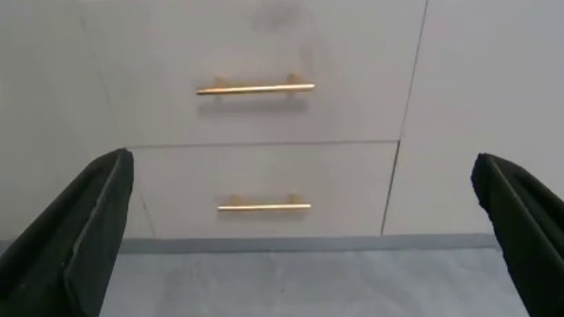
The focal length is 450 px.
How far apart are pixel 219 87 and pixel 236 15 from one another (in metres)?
0.099

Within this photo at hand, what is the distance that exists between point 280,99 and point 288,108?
0.019m

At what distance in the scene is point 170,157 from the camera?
69.2cm

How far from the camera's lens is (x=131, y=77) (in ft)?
1.944

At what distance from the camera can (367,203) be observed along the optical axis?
2.541 feet

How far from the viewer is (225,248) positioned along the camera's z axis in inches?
34.59

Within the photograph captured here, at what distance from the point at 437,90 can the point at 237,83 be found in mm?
272

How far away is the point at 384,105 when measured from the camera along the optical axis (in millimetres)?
635

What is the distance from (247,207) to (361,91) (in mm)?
278

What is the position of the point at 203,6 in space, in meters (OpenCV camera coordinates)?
(-0.092, -0.179, 0.532)

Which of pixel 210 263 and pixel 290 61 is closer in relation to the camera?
pixel 290 61

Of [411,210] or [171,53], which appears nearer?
[171,53]

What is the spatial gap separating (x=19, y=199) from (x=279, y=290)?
1.565ft

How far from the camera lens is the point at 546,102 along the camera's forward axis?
63.5 cm

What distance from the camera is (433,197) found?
76.7 cm

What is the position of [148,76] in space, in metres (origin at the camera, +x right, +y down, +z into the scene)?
(-0.176, -0.108, 0.592)

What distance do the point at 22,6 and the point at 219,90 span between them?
0.817ft

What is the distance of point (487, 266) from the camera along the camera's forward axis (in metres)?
0.829

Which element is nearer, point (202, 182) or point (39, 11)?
point (39, 11)

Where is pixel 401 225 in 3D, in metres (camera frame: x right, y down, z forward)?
(0.219, 0.123, 0.820)

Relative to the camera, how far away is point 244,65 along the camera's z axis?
1.927ft
